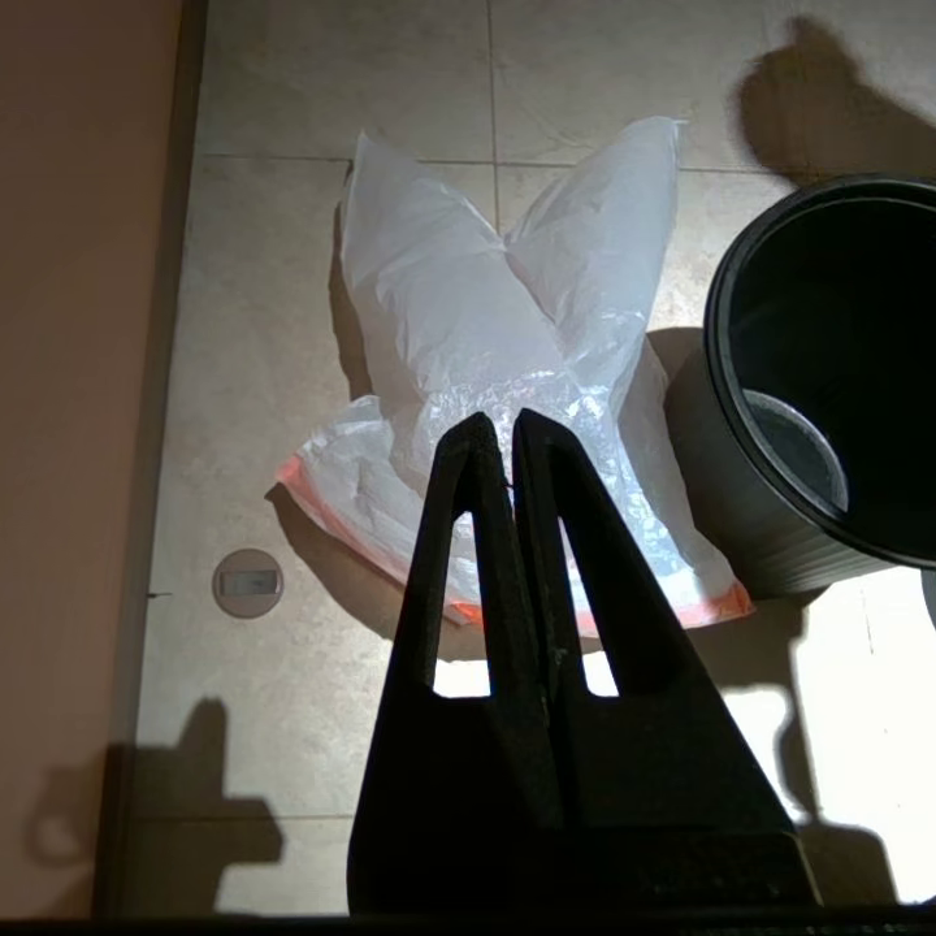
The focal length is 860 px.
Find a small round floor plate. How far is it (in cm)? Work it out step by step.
Position in the image: (246, 583)
Edge pixels: (212, 584), (284, 584)
Span in pixels = 284 - 212 = 72 px
True span ≈ 6.3 cm
Depth = focal length * true span / span in pixels = 860 * 6.3 / 72 = 75.2 cm
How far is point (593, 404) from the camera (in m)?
0.603
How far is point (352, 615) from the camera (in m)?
0.764
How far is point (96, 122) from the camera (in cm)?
62.7
